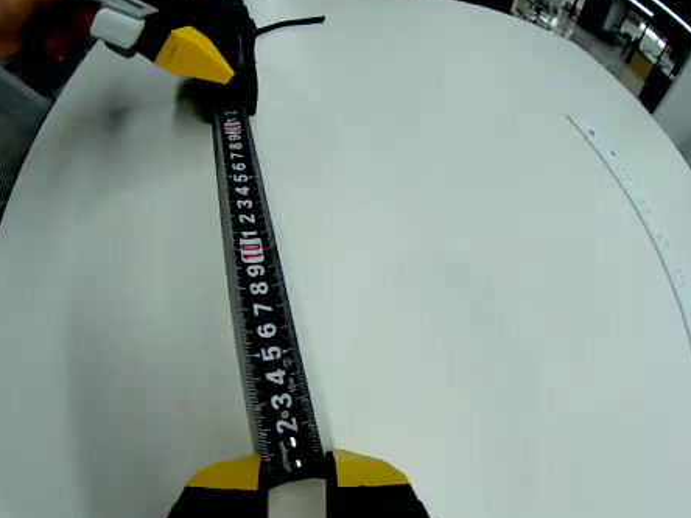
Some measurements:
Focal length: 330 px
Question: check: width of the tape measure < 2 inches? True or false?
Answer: true

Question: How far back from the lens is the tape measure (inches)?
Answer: 4.7 inches

